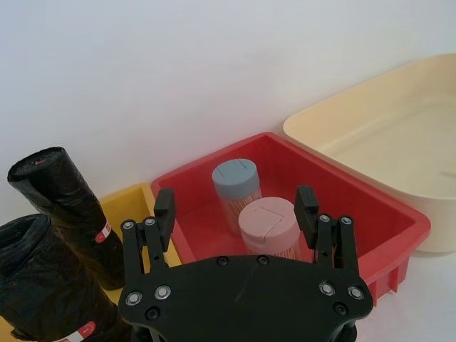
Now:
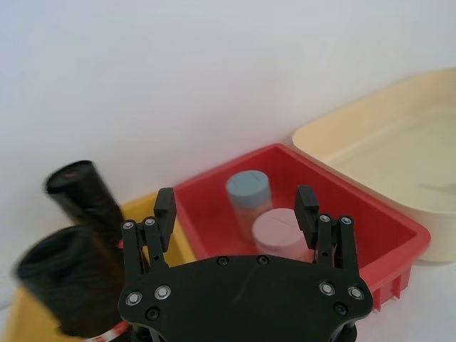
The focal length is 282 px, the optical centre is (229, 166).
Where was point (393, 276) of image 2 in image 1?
[390, 268]
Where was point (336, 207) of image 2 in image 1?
[329, 196]
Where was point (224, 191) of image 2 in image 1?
[210, 180]
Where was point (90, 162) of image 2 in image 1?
[62, 149]
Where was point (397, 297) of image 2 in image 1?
[394, 291]
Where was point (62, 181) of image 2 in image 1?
[28, 169]
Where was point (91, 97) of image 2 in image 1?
[65, 80]
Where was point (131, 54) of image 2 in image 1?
[109, 34]
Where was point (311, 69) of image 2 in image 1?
[302, 54]
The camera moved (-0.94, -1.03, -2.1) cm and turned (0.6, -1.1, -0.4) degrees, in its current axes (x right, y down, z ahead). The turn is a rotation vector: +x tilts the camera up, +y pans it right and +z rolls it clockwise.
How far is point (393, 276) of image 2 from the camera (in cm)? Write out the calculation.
Match in image 1: (390, 268)
Lens distortion: small
With the camera's turn undone = (390, 268) rotated by (-0.6, 1.1, 0.4) degrees = (397, 274)
Disparity in x = 397 - 393 = 4 px, too small to triangulate
Depth by eye ≈ 20.7 cm
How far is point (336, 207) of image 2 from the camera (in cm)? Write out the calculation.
Match in image 1: (329, 196)
Lens distortion: small
With the camera's turn undone = (329, 196) rotated by (-0.6, 1.1, 0.4) degrees = (335, 200)
Disparity in y = 200 - 207 = -7 px, too small to triangulate
Depth by eye ≈ 31.1 cm
